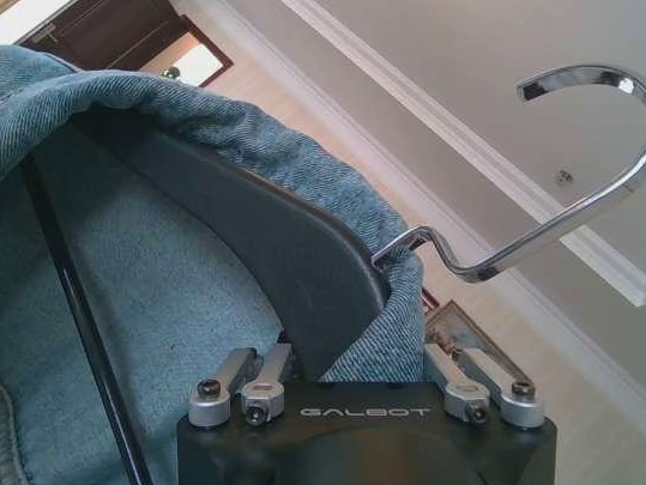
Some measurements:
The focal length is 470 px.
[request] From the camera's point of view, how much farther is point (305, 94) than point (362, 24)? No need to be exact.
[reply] 1.3 m
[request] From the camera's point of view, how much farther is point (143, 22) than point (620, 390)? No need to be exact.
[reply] 1.2 m
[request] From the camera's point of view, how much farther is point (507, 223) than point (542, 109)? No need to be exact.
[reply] 0.8 m
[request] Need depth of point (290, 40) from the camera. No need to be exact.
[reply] 3.8 m
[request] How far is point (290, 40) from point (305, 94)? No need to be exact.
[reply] 0.5 m
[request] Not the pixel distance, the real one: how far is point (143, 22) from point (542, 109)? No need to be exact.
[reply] 3.8 m
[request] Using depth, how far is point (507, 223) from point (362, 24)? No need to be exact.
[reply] 1.6 m
